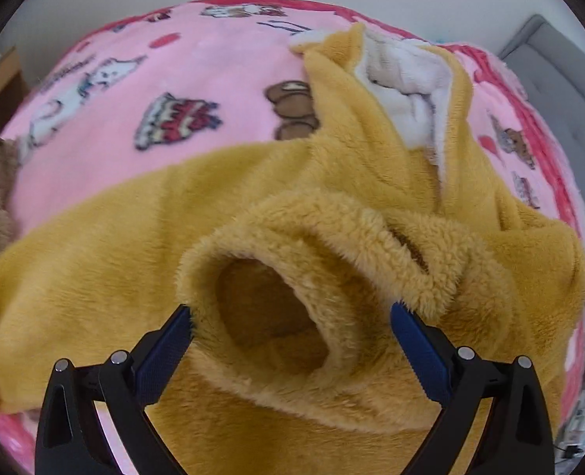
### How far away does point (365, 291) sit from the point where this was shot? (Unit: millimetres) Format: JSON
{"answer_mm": 108}

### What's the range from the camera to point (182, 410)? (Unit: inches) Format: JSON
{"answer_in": 4}

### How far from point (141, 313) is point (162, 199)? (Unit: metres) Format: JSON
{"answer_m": 0.07}

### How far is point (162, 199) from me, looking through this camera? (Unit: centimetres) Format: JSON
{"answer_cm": 14}

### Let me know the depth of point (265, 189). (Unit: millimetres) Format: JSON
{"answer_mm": 164}

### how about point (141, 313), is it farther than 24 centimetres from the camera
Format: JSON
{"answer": false}

